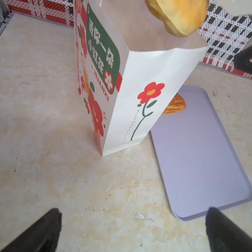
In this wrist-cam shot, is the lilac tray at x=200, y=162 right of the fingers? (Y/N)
Y
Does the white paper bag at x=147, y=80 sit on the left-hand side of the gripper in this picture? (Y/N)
N
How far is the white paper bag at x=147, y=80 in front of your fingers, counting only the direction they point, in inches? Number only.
4.9
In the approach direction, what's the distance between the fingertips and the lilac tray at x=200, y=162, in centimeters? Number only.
27.9
